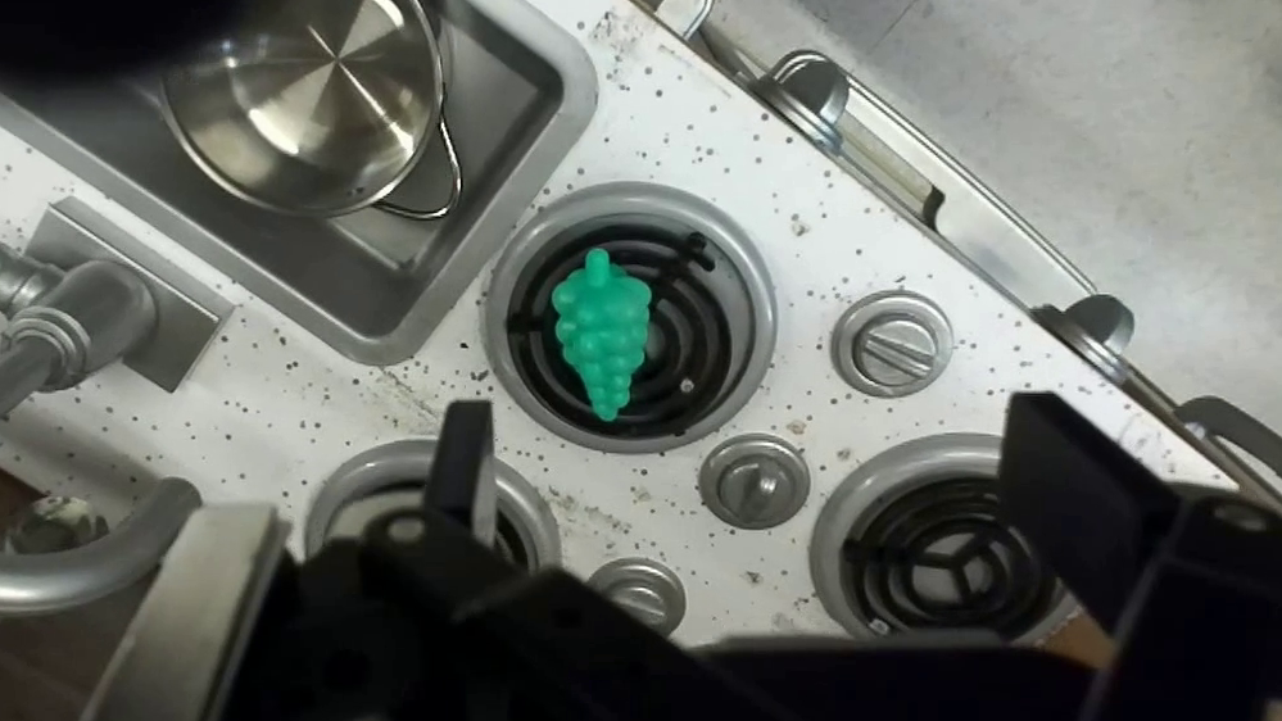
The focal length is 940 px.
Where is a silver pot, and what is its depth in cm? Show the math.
Location: (307, 117)
Edge pixels: (253, 202), (426, 14)
Size in the image = sqrt((426 - 253)**2 + (202 - 14)**2) = 255 px
Real size ~ 12.2 cm
Depth = focal length * real size / size in the image = 940 * 12.2 / 255 = 45.0 cm
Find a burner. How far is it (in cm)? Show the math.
Location: (666, 235)
Edge pixels: (487, 318), (774, 318)
Size in the image = 774 - 487 = 287 px
Real size ~ 12.9 cm
Depth = focal length * real size / size in the image = 940 * 12.9 / 287 = 42.3 cm
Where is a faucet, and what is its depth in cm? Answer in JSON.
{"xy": [84, 312], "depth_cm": 40.6}
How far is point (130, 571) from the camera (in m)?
0.317
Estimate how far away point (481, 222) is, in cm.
42.4
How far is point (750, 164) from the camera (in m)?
0.406
